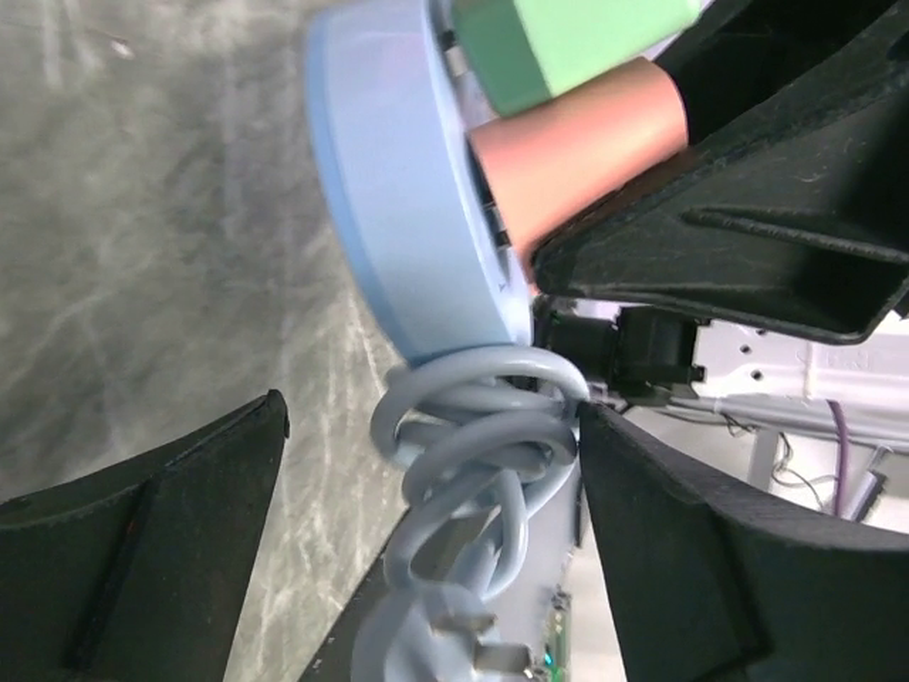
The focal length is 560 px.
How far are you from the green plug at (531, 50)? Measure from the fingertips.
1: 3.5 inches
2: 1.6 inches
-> 1
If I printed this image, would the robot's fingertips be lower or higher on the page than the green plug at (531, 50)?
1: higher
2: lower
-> 2
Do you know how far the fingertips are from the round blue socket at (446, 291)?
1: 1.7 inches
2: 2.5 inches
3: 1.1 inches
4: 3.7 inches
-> 1
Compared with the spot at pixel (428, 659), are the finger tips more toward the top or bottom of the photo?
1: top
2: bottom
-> 1
